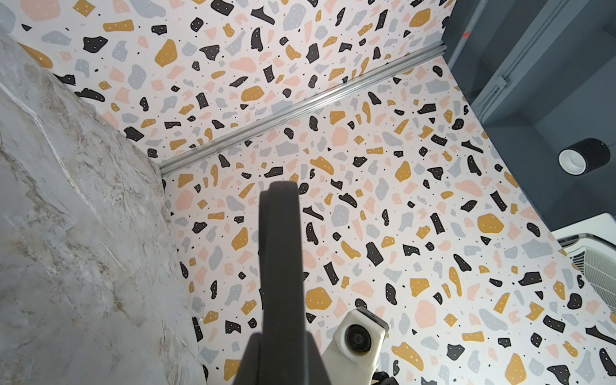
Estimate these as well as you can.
camera depth of pixel [289, 164] (cm):
89.0
pixel [614, 134] camera range (cm):
248.4
pixel [310, 183] range from camera (cm):
87.5
viewer distance to pixel [218, 199] (cm):
85.5
pixel [218, 199] distance from pixel [67, 102] (cm):
43.7
closest between pixel [67, 102] and pixel [449, 251]:
pixel [67, 102]
distance between pixel [614, 134] and pixel [369, 267] (cm):
277.1
pixel [369, 267] observed depth (cm):
81.1
